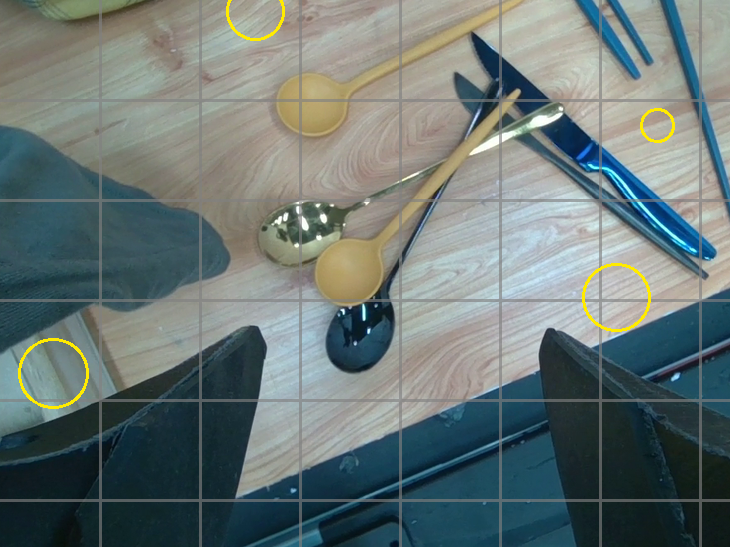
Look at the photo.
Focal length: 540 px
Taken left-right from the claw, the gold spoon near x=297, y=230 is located 2.5 inches to the left.
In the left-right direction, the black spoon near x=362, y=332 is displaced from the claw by 1.0 inches to the left.
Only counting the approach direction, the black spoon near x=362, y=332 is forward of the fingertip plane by 3.9 inches.
